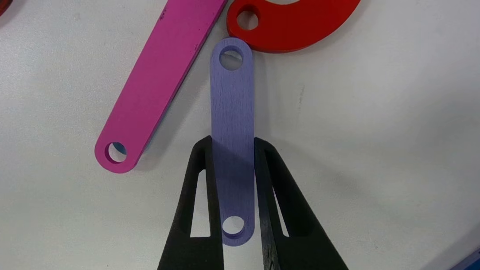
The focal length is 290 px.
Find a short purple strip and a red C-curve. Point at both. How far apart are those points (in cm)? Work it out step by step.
Short purple strip: at (232, 102), depth ~ 11.3 cm
Red C-curve: at (294, 22), depth ~ 11.8 cm
Difference in the image plane ~ 4.3 cm
Depth difference = 11.8 - 11.3 = 0.5 cm
Straight-line distance = sqrt(difference in the image plane**2 + depth difference**2) = sqrt(4.3**2 + 0.5**2) = 4.3 cm
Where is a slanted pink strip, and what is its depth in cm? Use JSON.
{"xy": [157, 84], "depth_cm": 12.2}
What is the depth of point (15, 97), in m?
0.133
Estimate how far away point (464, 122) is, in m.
0.131
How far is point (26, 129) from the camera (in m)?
0.136
